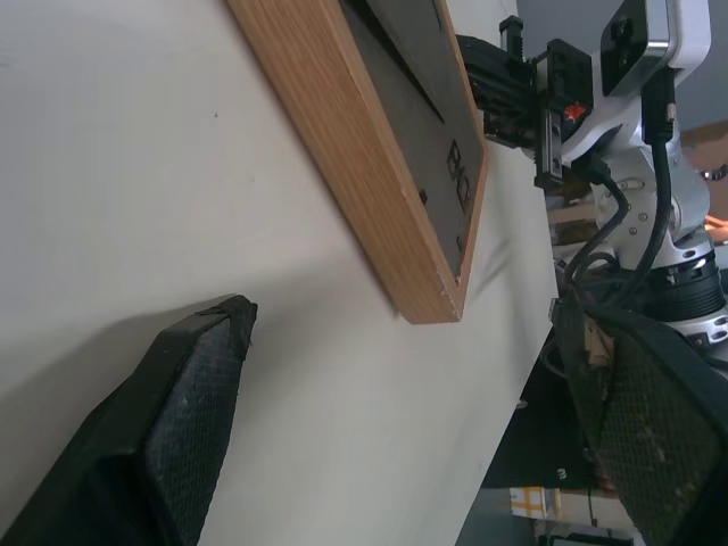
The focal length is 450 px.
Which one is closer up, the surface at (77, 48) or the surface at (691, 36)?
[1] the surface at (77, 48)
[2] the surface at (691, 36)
[1]
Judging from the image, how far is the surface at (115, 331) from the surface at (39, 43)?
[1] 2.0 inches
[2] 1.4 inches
[1]
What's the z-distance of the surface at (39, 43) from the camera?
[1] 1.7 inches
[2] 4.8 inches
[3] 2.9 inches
[3]
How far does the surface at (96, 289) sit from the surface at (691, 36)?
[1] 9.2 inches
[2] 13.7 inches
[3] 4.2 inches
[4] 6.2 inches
[1]
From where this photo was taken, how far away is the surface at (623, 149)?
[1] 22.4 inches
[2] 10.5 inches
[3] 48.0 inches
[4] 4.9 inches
[2]
